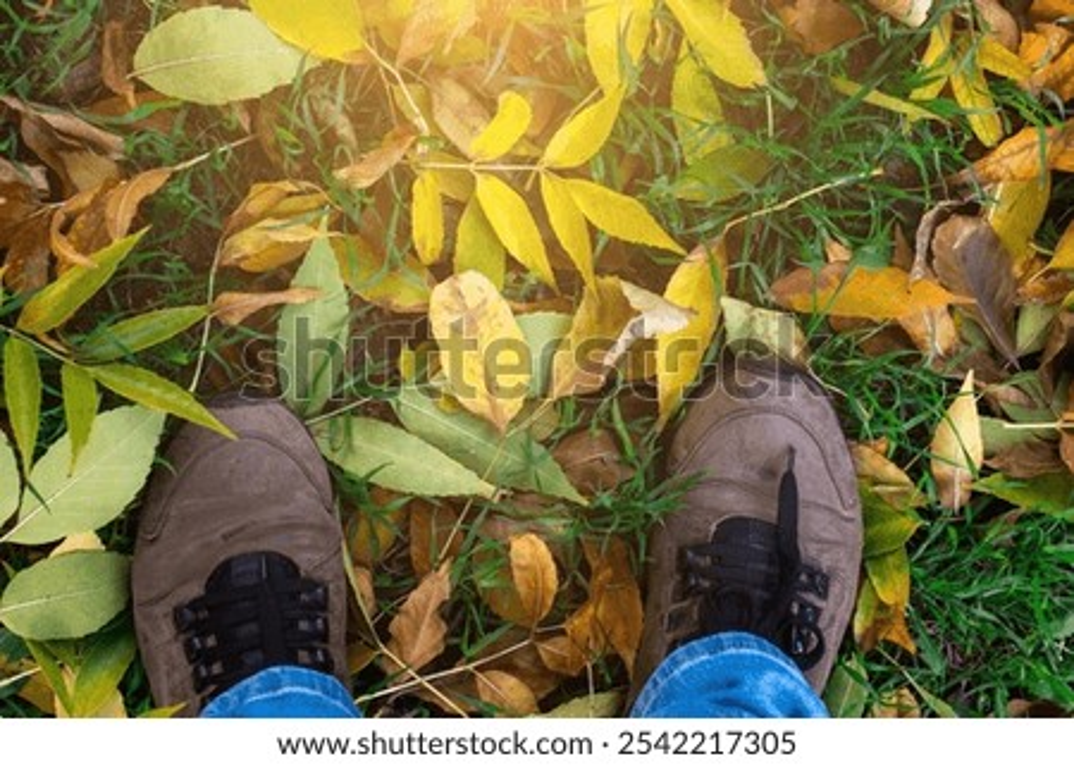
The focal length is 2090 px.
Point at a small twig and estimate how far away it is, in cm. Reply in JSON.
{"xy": [445, 674], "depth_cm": 113.6}
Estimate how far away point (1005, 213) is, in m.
1.12
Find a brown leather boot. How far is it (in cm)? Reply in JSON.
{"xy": [757, 523], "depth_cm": 114.8}
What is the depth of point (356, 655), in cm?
114.3
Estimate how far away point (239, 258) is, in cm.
109.2
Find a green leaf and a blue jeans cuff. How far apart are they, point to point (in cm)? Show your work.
Green leaf: pixel (485, 447), depth: about 109.7 cm
Blue jeans cuff: pixel (729, 683), depth: about 110.8 cm
Difference across the image: about 18.0 cm
Depth difference = 110.8 - 109.7 = 1.1 cm
Distance = sqrt(difference across the image^2 + depth difference^2) = sqrt(18.0^2 + 1.1^2) = 18.0 cm
